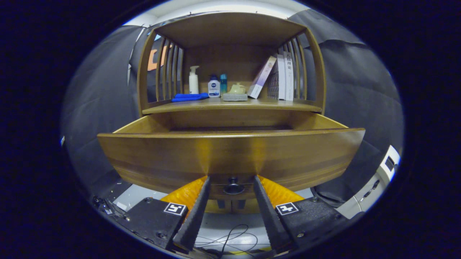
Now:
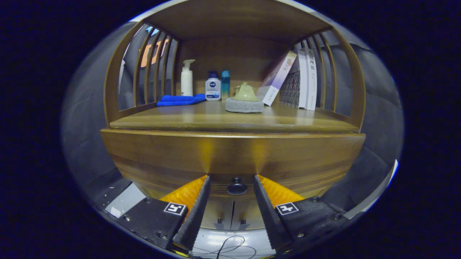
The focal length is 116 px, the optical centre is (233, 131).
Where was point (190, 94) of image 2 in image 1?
[196, 92]
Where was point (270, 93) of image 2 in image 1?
[255, 89]
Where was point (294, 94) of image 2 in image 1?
[276, 89]
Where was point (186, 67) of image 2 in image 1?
[193, 72]
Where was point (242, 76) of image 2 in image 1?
[236, 77]
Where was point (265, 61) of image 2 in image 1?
[255, 64]
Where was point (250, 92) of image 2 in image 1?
[239, 88]
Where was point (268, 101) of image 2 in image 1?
[255, 95]
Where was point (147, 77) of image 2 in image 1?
[163, 79]
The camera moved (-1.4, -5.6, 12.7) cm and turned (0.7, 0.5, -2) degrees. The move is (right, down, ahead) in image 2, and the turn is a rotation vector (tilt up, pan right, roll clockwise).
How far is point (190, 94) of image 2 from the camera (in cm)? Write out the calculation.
Same point in image 1: (196, 92)
Lens distortion: too large to triangulate
Depth ~ 38.7 cm
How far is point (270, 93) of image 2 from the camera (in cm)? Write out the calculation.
Same point in image 1: (255, 89)
Lens distortion: too large to triangulate
Depth ~ 31.0 cm
